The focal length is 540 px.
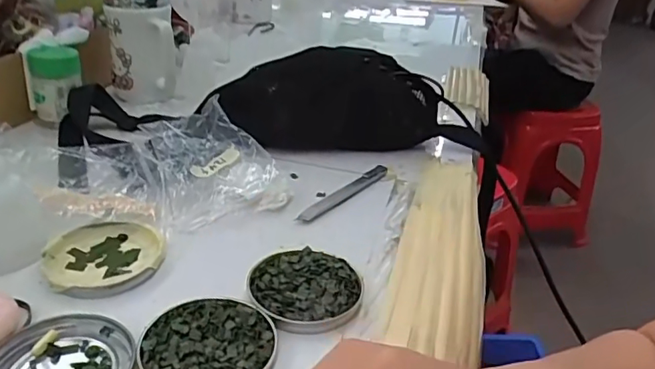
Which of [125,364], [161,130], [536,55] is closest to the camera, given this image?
[125,364]

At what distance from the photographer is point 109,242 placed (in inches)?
16.31

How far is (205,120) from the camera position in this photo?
53.0 centimetres

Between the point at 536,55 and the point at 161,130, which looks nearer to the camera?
the point at 161,130

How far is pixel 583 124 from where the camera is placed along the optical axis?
171.4 cm

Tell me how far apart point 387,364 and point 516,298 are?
1.807m

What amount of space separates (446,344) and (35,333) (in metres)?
0.253

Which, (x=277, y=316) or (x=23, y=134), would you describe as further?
(x=23, y=134)

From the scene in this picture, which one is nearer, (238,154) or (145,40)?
(238,154)

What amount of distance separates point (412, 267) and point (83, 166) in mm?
291

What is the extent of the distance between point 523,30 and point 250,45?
969 mm

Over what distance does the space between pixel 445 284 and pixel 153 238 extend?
22.2 centimetres

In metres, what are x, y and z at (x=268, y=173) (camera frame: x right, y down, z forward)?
(-0.052, -0.010, 0.475)

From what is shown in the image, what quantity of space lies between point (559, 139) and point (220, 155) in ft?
5.046

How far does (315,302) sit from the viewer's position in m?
0.362

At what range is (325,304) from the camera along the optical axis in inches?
14.06

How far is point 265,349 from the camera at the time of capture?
0.316 metres

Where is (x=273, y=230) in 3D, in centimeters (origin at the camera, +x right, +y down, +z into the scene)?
(-4.5, 3.9, 44.7)

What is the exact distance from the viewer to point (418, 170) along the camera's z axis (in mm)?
568

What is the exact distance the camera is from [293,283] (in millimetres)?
381

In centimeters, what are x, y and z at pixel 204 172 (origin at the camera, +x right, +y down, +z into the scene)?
(-10.9, -1.0, 47.7)

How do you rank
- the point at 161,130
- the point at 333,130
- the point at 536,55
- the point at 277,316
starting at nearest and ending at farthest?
the point at 277,316, the point at 161,130, the point at 333,130, the point at 536,55

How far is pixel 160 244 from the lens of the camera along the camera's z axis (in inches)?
15.69
